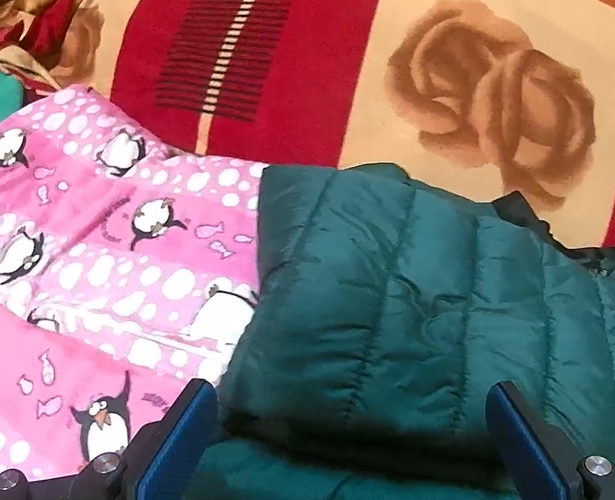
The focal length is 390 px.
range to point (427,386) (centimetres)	14.7
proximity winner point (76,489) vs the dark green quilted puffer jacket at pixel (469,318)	point (76,489)
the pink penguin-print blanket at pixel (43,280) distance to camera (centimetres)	22.4
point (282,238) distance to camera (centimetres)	19.9
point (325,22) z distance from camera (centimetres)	31.6
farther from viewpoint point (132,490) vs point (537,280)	point (537,280)
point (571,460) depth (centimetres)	6.1
